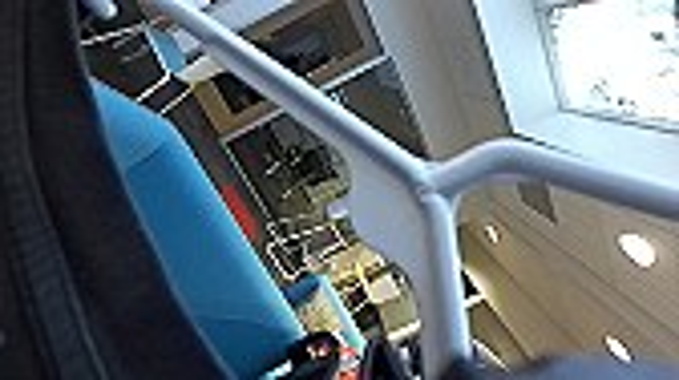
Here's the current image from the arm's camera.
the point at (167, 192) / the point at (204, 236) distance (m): 0.19
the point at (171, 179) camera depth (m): 1.20
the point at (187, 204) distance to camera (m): 1.22
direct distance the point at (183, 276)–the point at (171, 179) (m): 0.33
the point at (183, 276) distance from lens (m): 1.24
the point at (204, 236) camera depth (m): 1.25
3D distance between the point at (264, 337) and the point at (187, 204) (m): 0.56
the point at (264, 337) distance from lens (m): 1.34
